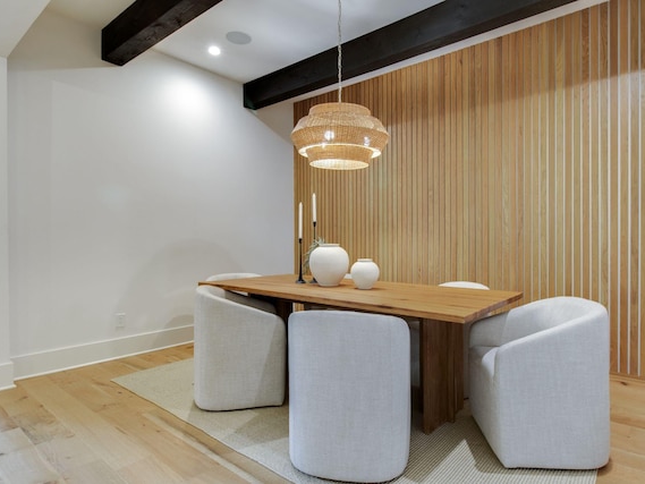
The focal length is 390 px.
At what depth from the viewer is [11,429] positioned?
2.14 meters

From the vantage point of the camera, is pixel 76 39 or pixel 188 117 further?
pixel 188 117

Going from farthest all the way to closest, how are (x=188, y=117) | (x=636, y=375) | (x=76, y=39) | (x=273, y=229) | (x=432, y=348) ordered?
(x=273, y=229) → (x=188, y=117) → (x=76, y=39) → (x=636, y=375) → (x=432, y=348)

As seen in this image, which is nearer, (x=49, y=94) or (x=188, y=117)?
(x=49, y=94)

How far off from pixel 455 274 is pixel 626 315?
1.30 metres

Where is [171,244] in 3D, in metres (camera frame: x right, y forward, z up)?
(-1.45, 3.83, -0.02)

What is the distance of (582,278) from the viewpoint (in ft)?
9.46

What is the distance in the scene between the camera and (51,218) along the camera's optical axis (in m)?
3.09

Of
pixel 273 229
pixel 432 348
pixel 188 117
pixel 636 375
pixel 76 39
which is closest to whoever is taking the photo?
pixel 432 348

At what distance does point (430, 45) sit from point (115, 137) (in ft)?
8.91

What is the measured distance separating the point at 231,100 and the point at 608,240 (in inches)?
150

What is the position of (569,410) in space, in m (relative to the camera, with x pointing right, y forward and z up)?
(1.04, 1.60, -0.71)

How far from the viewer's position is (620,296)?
2.72 meters

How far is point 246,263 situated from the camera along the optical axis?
4.50m

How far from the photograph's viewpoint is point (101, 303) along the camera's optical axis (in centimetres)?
336

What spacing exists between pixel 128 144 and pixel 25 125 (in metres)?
0.73

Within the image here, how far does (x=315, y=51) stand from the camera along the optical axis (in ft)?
12.1

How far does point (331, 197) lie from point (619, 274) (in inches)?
114

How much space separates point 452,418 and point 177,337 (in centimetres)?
272

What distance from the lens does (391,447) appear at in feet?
5.20

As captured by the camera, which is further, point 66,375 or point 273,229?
point 273,229

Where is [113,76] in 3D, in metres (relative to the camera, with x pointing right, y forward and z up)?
(-1.80, 3.44, 1.43)

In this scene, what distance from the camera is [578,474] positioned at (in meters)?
1.62
